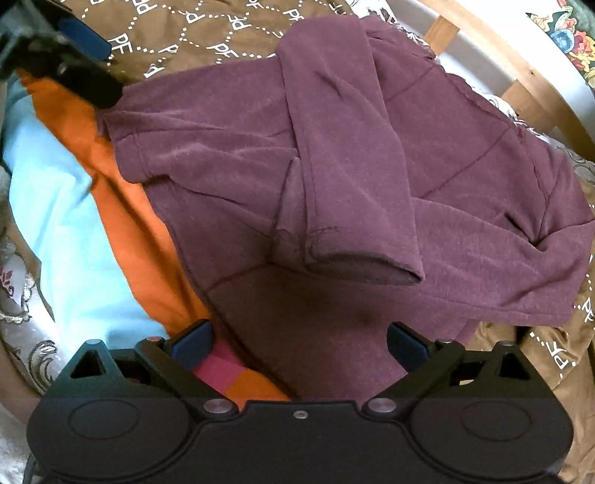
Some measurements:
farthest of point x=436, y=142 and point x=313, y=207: point x=436, y=142
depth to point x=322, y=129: 23.1 cm
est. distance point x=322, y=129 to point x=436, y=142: 15.0 cm
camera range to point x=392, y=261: 16.6 cm
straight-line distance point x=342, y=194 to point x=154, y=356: 15.2 cm
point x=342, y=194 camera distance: 18.7 cm
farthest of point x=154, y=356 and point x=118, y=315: point x=118, y=315
